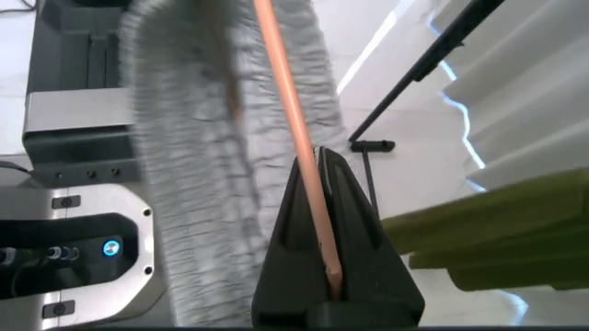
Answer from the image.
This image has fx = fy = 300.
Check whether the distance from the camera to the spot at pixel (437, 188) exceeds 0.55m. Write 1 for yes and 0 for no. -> 1
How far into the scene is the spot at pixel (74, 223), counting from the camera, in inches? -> 12.3in.
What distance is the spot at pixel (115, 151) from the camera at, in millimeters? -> 343mm.
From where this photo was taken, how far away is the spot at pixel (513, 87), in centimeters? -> 112.7cm.
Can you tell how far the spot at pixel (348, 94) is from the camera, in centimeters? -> 124.9cm.
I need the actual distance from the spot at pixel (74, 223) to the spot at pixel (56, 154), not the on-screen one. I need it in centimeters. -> 8.5cm.
